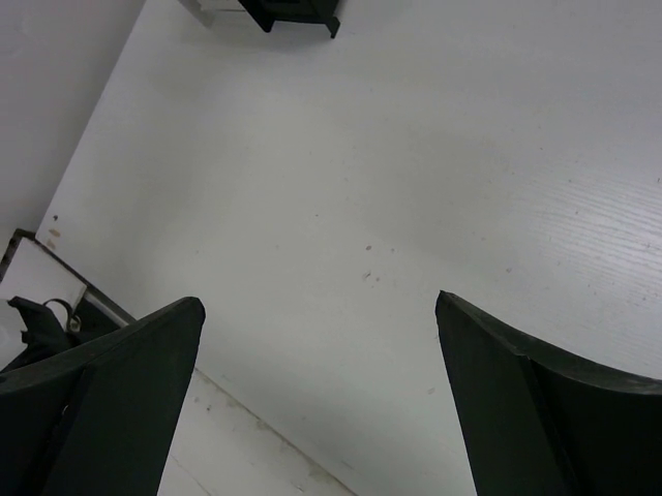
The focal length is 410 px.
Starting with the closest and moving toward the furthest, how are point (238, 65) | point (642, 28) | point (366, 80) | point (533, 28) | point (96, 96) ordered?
point (642, 28) → point (533, 28) → point (366, 80) → point (238, 65) → point (96, 96)

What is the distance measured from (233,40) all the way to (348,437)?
0.504m

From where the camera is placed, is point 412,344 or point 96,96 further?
point 96,96

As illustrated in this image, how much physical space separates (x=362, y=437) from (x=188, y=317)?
289 mm

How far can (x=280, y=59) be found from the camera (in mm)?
499

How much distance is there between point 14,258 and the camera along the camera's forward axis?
649mm

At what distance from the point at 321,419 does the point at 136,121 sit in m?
0.491

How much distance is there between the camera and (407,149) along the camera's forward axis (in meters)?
0.406

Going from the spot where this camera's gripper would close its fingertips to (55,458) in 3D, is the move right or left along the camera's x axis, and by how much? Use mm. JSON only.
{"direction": "left", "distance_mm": 44}

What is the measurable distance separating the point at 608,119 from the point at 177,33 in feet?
1.851

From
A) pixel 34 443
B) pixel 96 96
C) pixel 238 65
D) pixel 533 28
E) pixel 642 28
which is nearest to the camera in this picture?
pixel 34 443

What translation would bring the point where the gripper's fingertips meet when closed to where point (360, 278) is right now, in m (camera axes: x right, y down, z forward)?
(0.032, 0.008, 0.252)

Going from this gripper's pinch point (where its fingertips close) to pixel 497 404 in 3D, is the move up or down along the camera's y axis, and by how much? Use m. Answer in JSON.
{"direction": "down", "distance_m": 0.017}

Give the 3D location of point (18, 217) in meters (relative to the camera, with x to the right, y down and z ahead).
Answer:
(-0.509, -0.054, 0.653)

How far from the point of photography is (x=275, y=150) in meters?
0.475

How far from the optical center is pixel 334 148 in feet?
1.449

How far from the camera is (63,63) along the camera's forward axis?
62.1cm

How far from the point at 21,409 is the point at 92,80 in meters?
0.752

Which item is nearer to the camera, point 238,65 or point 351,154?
point 351,154

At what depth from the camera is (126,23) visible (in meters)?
0.667

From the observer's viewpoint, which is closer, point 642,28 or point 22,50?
point 642,28

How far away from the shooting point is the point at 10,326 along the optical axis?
37.6cm

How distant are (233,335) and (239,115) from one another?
0.270 m

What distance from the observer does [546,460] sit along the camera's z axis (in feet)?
0.239

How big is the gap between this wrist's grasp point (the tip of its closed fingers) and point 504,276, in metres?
0.248

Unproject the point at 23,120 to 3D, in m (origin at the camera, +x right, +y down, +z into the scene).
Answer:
(-0.466, -0.197, 0.608)

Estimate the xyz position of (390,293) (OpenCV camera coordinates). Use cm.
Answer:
(5.4, 4.1, 38.6)
